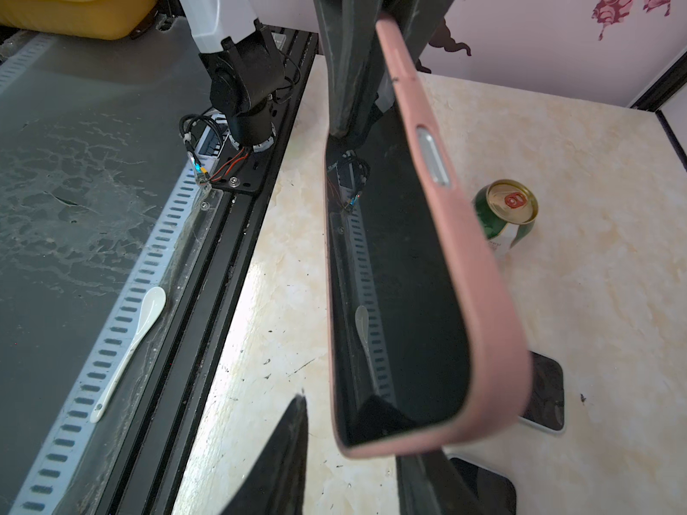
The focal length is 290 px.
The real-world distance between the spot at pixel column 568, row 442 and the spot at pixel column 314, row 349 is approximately 287 mm.
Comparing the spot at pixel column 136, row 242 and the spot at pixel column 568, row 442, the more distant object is the spot at pixel column 136, row 242.
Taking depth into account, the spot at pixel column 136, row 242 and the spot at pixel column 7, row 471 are 223 mm apart.
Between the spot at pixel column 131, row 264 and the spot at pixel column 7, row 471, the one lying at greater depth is the spot at pixel column 131, row 264.
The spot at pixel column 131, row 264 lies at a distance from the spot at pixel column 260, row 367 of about 200 mm.
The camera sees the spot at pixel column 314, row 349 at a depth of 334 mm.
